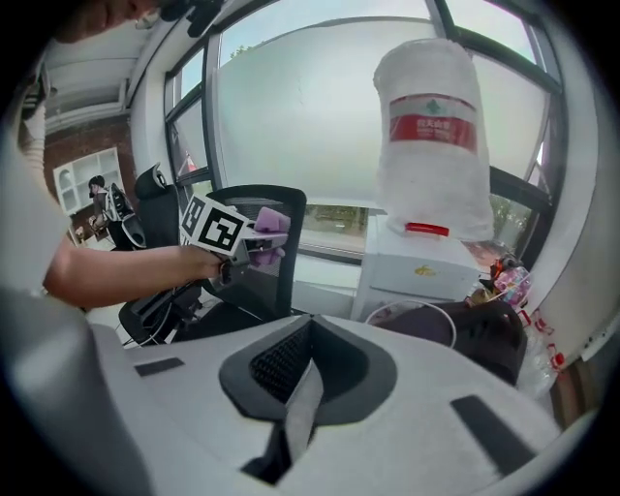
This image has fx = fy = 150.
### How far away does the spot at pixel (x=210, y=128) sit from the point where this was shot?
90.1 cm

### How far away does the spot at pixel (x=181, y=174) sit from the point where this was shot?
139.6 cm

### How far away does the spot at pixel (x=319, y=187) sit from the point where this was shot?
95.1 cm

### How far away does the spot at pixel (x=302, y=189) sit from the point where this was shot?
99.9 cm

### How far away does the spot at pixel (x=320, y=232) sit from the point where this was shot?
130.1 cm

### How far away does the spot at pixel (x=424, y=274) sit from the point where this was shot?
28.5 cm

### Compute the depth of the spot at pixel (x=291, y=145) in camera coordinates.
87.1 cm

